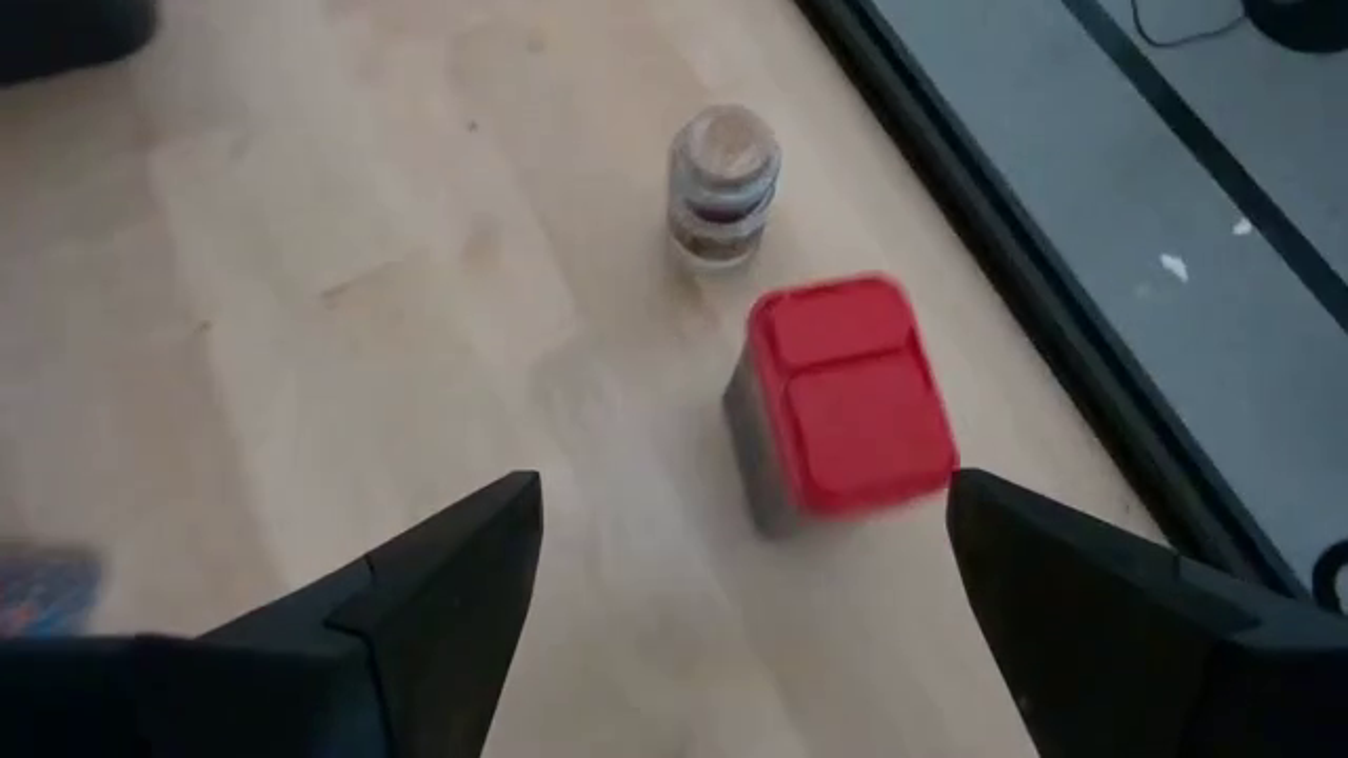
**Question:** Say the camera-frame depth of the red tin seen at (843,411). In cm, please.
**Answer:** about 18.3 cm

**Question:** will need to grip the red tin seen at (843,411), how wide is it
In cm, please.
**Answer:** about 6.4 cm

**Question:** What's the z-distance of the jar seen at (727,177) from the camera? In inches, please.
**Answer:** about 9.1 in

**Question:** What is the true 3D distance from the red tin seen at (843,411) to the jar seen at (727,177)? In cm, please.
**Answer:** about 9.5 cm

